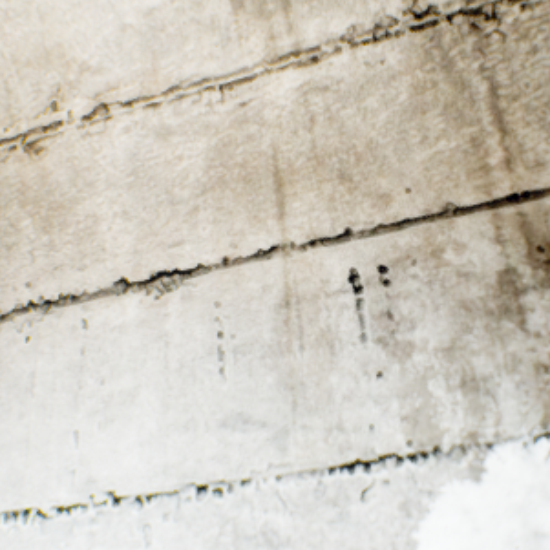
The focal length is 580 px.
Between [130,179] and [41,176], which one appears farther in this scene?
[41,176]

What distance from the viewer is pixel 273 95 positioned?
3.24ft

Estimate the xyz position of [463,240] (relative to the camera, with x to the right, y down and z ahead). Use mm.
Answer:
(277, -51, 820)

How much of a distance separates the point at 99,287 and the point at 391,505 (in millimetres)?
610

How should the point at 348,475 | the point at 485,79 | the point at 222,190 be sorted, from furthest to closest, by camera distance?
the point at 222,190
the point at 485,79
the point at 348,475

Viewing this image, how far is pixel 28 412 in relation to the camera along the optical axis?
1.03 meters

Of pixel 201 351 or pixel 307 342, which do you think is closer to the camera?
pixel 307 342

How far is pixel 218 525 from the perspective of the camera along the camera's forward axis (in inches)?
32.5

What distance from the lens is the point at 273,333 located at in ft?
2.94

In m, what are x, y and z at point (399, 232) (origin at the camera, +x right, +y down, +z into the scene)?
(0.19, -0.06, 0.86)

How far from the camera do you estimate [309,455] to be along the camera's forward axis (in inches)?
31.8

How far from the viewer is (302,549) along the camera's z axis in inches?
30.2

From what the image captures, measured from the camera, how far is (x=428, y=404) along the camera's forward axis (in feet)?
2.51

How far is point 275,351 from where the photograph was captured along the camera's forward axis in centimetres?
88

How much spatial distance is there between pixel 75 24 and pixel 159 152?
0.94ft

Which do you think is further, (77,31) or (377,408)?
(77,31)

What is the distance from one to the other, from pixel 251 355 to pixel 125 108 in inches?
20.2

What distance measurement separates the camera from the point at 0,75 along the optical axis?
1177 mm

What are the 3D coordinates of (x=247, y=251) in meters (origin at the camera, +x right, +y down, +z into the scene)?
(-0.04, -0.04, 0.96)

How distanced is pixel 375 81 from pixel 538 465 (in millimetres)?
617

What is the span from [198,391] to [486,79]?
0.65 metres

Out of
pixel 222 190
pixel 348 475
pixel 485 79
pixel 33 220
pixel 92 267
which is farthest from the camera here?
pixel 33 220

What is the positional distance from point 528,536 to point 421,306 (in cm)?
32
